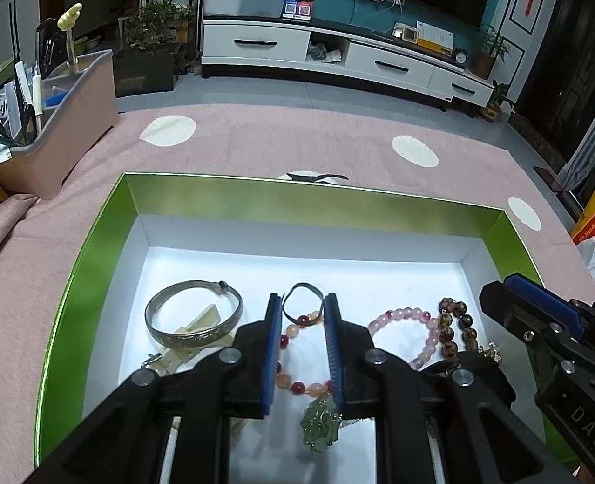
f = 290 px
Input: is the pink organizer located at (69,120) closer than 0.44 m to the camera
Output: Yes.
Input: Could you work out the distance between the pink dotted cloth located at (255,143) and the surface at (155,77)?
Output: Approximately 1.386 m.
Input: How far from the camera would you say the pink dotted cloth located at (255,143) is?
Output: Approximately 0.306 m.
Input: What distance is there between the green pendant located at (320,427) and the green box located at (83,255)?
Output: Approximately 0.151 m.
Input: Please tell me the depth of the surface at (155,77) as seen from the camera.
Output: Approximately 1.211 m.
Input: Is the surface at (212,407) less than 0.036 m out from the lens?
Output: No.
Input: distance the pink organizer located at (69,120) and the surface at (485,60)
Output: Approximately 2.463 m.
